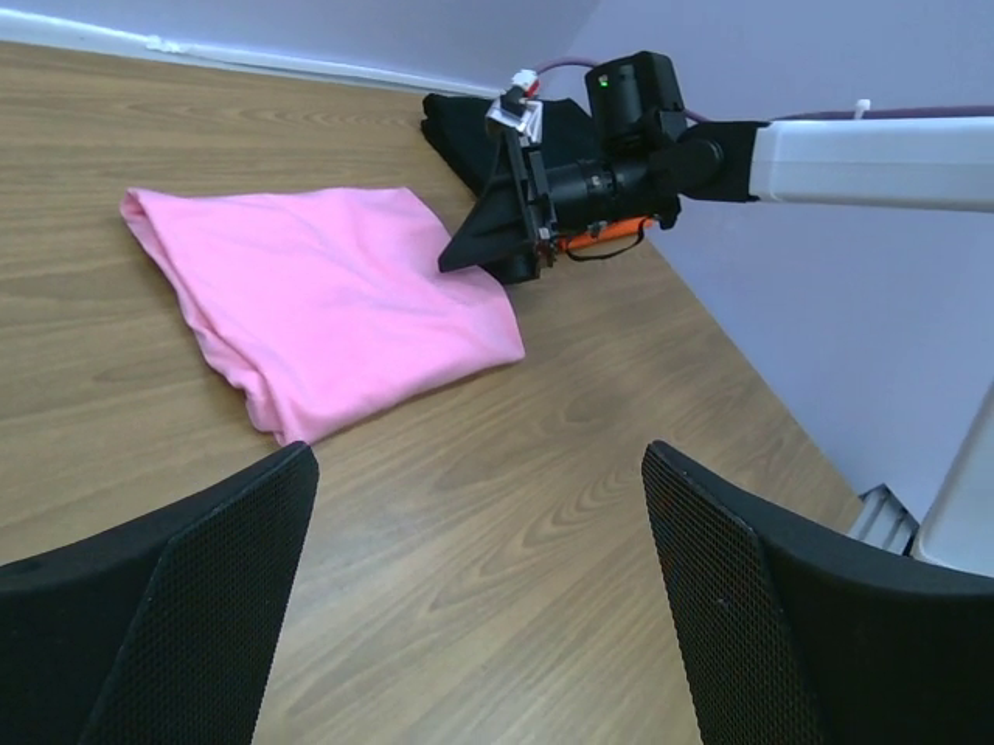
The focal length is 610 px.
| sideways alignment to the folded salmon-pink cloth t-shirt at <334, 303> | left by 12.0 cm |
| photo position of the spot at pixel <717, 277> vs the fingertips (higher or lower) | higher |
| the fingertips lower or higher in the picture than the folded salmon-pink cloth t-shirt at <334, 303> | lower |
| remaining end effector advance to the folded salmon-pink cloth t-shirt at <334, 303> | 25.5 cm |
